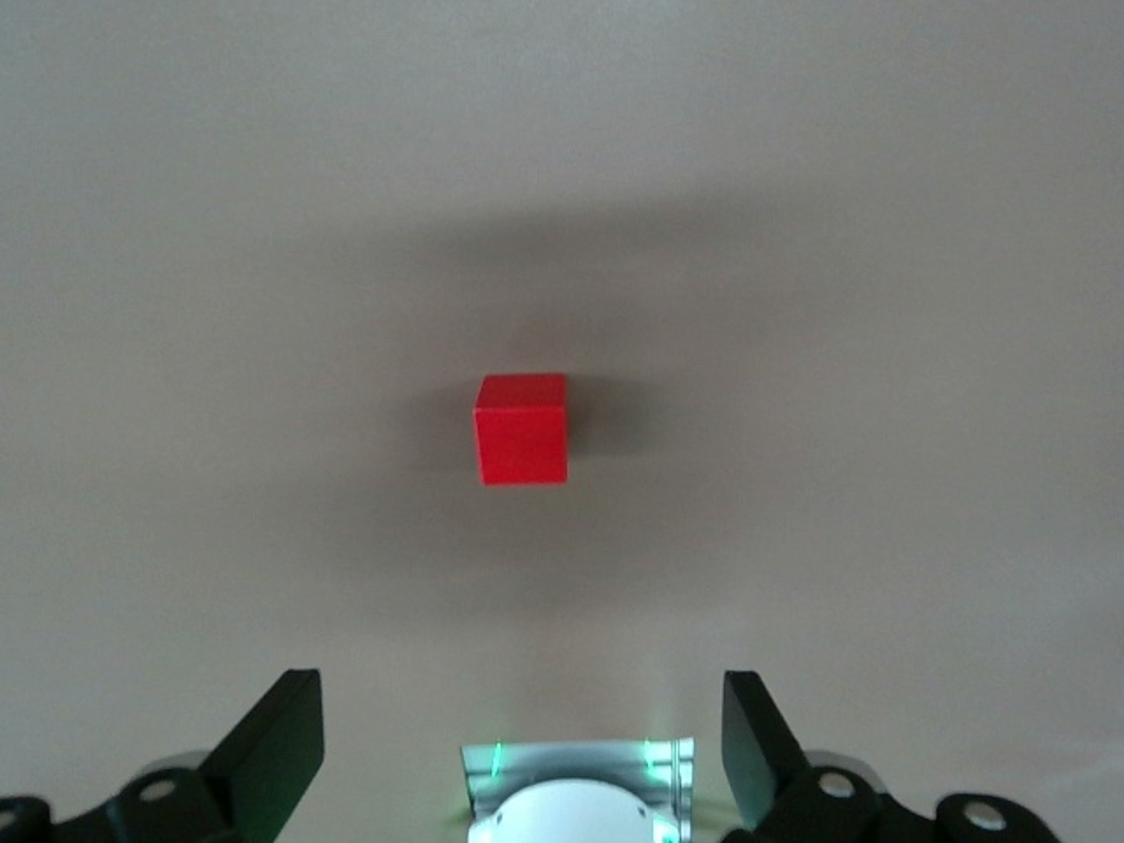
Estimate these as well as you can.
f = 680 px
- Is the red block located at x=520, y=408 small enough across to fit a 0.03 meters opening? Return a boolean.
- False
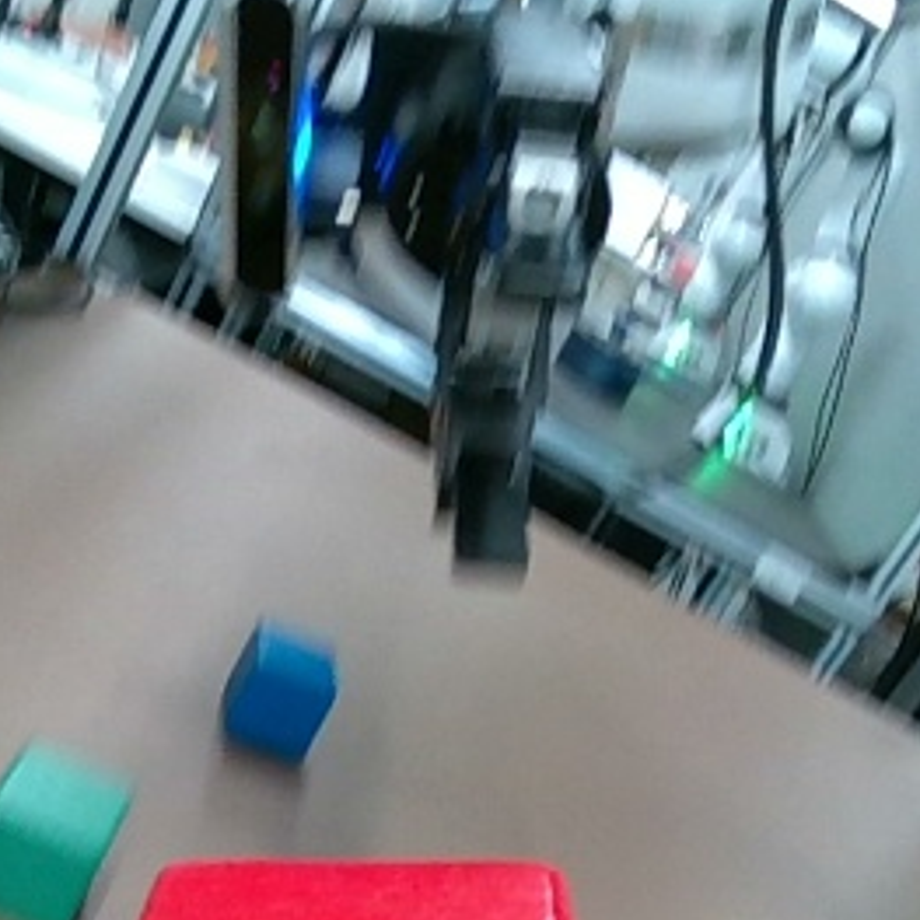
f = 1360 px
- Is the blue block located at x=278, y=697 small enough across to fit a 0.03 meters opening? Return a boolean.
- False
